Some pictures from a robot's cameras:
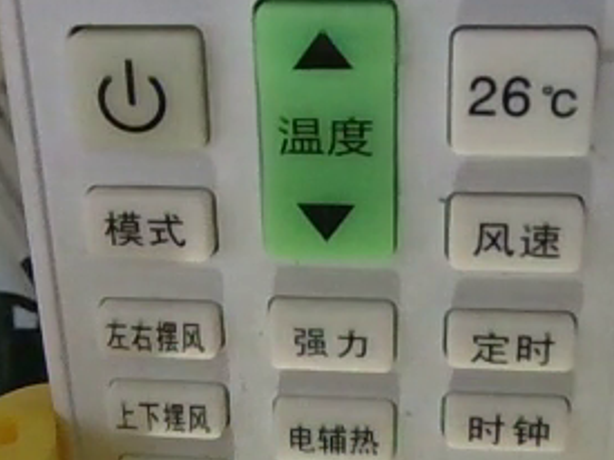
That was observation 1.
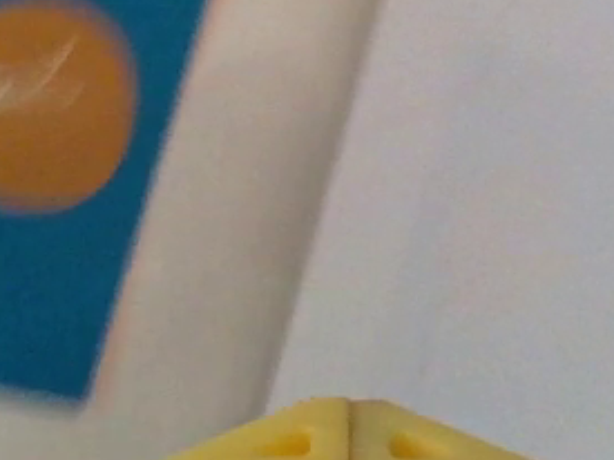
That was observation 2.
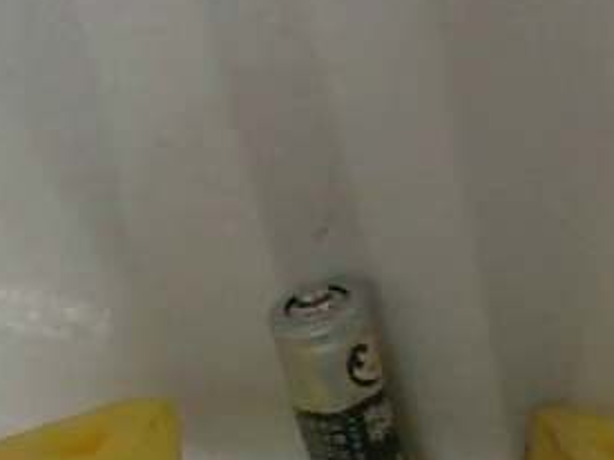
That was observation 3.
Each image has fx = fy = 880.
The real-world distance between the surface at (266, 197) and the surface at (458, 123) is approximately 0.8 in.
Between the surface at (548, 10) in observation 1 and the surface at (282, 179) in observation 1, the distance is 1.0 in.
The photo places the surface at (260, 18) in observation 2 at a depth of 29.3 in.
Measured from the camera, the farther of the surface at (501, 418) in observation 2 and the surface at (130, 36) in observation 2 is the surface at (130, 36) in observation 2.
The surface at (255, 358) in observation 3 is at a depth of 3.8 in.
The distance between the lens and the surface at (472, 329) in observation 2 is 20.0 in.
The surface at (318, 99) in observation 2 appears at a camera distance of 30.5 in.
